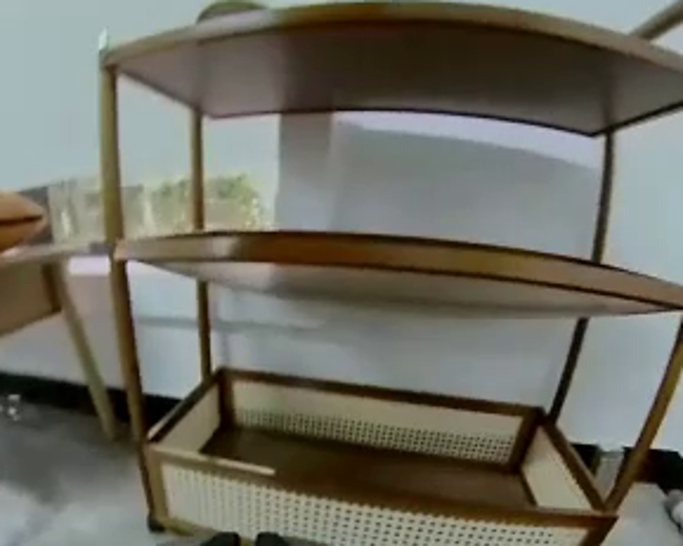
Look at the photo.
Question: What distance separates the surface at (145,313) from the camera? Answer in millimeters.
Answer: roughly 666 millimeters

Question: How much distance separates the camera from the cane-sided bottom tray at pixel (395,471)? Answer in millimeters. If it isn't there, say "absent".
Answer: roughly 603 millimeters

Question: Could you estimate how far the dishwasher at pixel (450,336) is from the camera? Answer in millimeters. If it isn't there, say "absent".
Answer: absent

